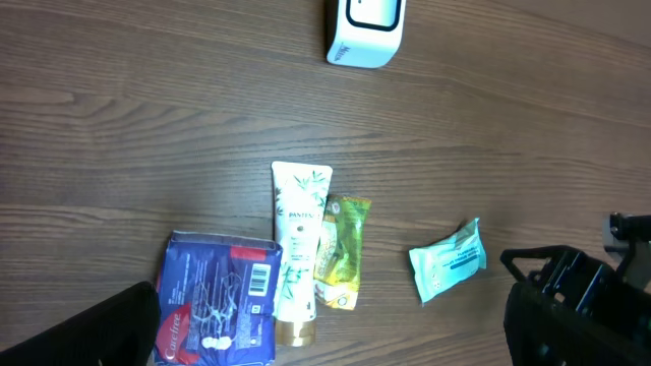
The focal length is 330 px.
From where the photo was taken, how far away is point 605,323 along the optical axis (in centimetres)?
29.5

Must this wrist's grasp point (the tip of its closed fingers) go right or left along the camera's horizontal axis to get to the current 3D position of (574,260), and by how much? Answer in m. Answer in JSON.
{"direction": "right", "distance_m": 0.242}

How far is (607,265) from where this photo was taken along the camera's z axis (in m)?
0.30

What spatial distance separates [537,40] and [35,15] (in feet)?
2.41

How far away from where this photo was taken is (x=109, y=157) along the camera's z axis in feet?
1.20

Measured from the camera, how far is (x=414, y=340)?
0.46 metres

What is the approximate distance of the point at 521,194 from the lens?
54.5 cm

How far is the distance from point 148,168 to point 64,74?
0.13m

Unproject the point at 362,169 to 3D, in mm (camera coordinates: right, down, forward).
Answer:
(49, -20, 459)

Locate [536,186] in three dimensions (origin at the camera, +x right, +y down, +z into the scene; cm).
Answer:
(35.5, 0.4, 55.6)

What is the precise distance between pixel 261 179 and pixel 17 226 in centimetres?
25.3

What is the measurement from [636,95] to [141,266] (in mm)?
921

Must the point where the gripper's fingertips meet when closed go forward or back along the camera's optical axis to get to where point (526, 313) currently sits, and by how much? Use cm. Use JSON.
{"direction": "back", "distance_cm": 1.7}

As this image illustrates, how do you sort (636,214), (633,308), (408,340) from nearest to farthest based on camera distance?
(633,308) → (408,340) → (636,214)

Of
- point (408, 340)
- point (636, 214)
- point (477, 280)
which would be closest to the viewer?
point (408, 340)

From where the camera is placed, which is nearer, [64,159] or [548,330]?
[548,330]

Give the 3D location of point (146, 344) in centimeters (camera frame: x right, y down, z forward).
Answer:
(-4.9, 4.4, 9.0)

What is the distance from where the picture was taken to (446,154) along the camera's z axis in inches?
19.86

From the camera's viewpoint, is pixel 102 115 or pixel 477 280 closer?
pixel 102 115

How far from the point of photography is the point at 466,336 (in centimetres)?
49.0

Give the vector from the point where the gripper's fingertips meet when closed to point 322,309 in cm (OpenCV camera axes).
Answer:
(-0.5, 12.9, 33.2)

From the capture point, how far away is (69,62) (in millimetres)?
361

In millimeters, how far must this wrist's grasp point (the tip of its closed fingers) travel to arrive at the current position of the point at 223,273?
272

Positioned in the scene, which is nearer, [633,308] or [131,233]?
[633,308]

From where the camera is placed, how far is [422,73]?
504mm

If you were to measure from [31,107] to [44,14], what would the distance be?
104mm

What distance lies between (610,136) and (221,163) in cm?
71.2
